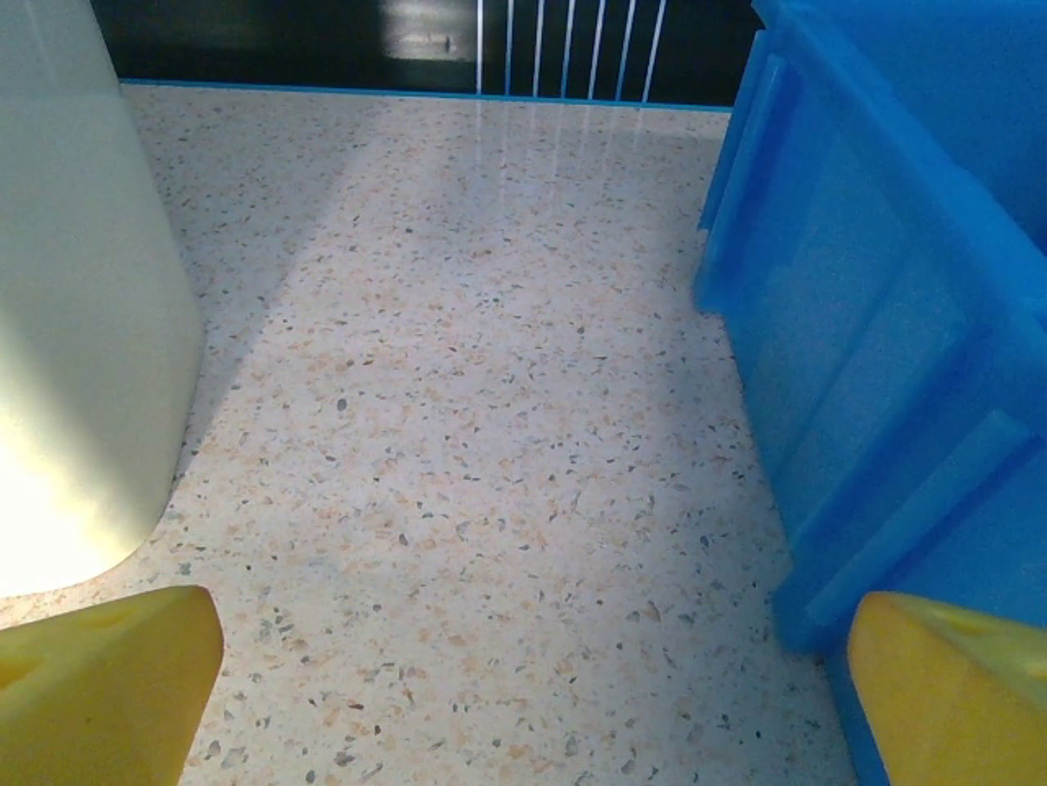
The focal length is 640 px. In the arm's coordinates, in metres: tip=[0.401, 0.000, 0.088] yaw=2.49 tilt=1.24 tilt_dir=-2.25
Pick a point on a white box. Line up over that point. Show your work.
White box: pixel (74, 295)
Where the gripper would land: (505, 766)
Gap right in the image ≈ -0.109 m
Gap up in the image ≈ 0.079 m
Image right, in the arm's axes = (cos(yaw), sin(yaw)) = (cos(2.49), sin(2.49)) = (-0.795, 0.606)
Image up, in the arm's axes = (-sin(yaw), cos(yaw)) = (-0.606, -0.795)
Move = gap right × image right + gap up × image up = -0.109 × (-0.795, 0.606) + 0.079 × (-0.606, -0.795) = (0.039, -0.129) m
Goal = tip + move = (0.401, 0.000) + (0.039, -0.129) = (0.440, -0.129) m
Distance to move = √(0.039² + (-0.129)²) = 0.135 m
Lined up to begin with (within 0.02 m)? 0.135 ≥ 0.02, so no
